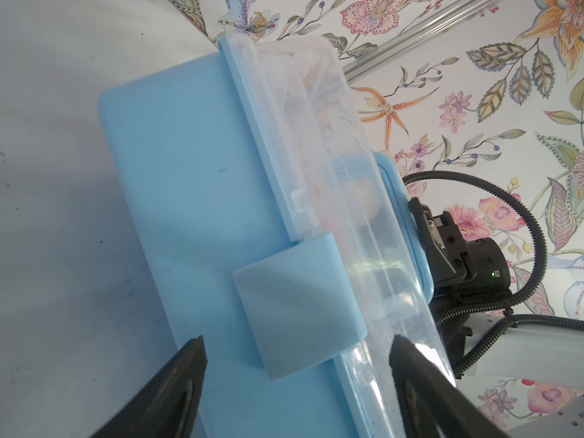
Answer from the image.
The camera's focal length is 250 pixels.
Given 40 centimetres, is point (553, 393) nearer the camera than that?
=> nope
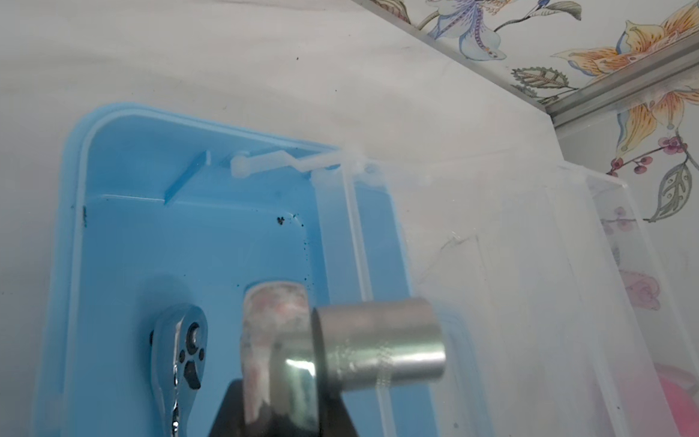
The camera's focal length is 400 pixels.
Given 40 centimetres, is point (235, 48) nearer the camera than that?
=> yep
